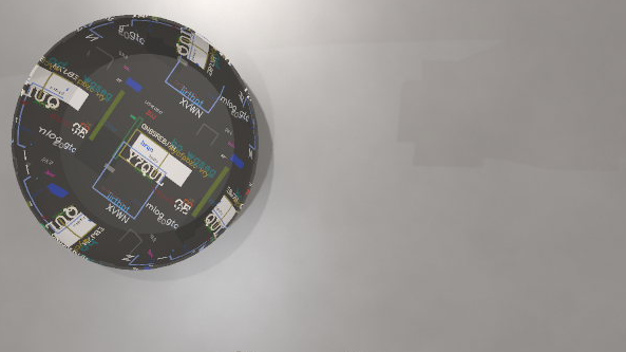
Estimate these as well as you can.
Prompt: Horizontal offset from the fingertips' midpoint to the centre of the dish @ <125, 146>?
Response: 115 mm

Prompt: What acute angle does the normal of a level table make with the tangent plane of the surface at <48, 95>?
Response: 41°

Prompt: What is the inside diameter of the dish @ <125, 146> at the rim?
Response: 133 mm

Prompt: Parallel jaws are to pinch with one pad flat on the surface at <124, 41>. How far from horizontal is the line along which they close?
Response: 42°

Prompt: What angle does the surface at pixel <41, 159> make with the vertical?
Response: 42°

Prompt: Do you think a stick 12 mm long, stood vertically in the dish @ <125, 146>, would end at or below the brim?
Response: Yes

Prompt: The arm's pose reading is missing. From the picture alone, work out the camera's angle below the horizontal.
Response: 87°

